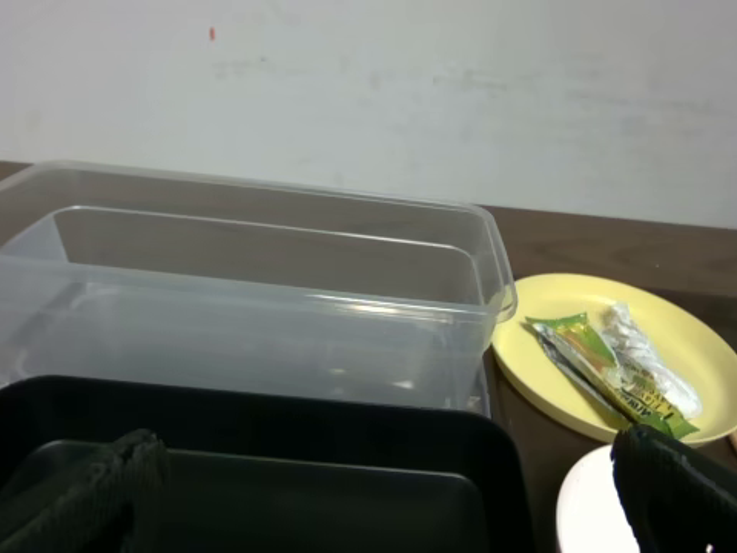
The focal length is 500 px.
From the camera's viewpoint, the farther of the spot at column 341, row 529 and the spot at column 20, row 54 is the spot at column 20, row 54.
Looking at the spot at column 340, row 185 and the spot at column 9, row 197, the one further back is the spot at column 340, row 185.
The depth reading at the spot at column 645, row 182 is 0.579 metres.
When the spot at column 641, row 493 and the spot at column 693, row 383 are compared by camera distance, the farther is the spot at column 693, row 383.
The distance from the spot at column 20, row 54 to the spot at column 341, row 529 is 0.597 metres.
